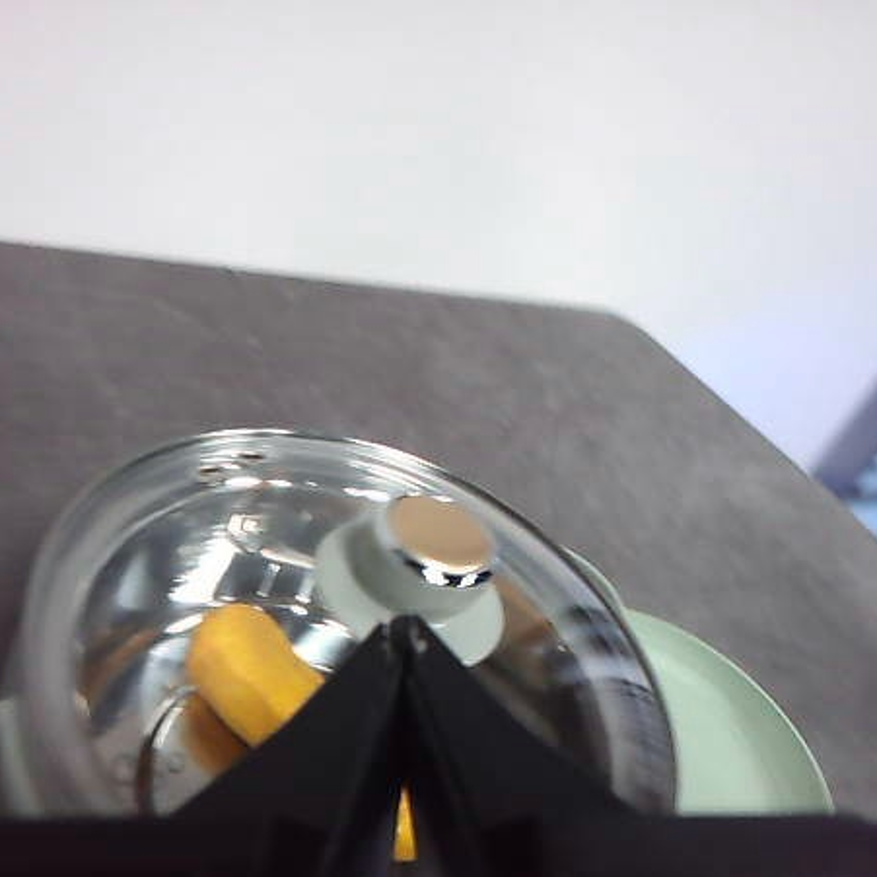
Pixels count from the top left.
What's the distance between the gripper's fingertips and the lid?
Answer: Approx. 0.183 meters
